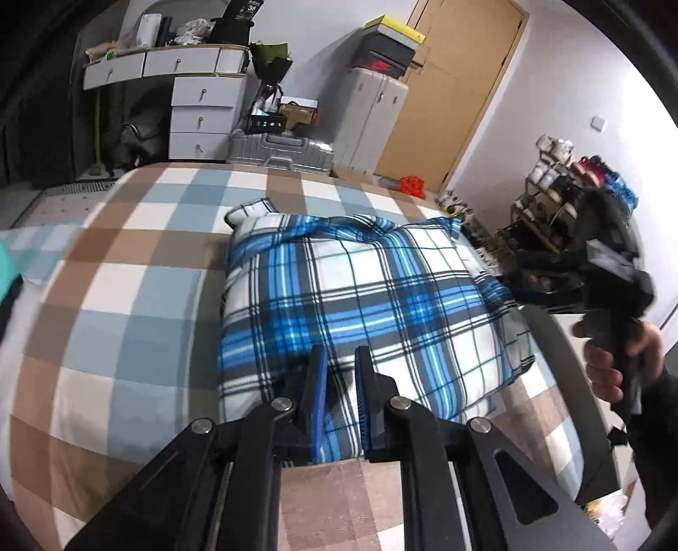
camera to point (408, 168) distance pls
Tell me briefly. -> Roughly 72.8 in.
Depth ordering question: the checked bed cover seen at (127, 297) in front of the silver suitcase seen at (280, 148) relative to the camera? -> yes
how far away is the wooden door seen at (458, 85) from the checked bed cover seen at (127, 297)
Tell me briefly. -> Estimated: 84.7 in.
Estimate how far from the lens the wooden door seen at (458, 85) is. Tell me briefly. -> About 53.0 in.
Work out how far point (443, 109) is from the camera's viewpoint. Tell me briefly. -> The depth is 58.9 in.
how far away is point (365, 158) from the camera in this shot
Tell me briefly. -> Roughly 49.2 in from the viewpoint.
In the actual world, the silver suitcase seen at (280, 148) is how far from point (170, 361)? Tell me briefly. -> Just about 39.1 in.
What is the depth value of point (209, 197)? Tell me briefly. -> About 12.6 in.
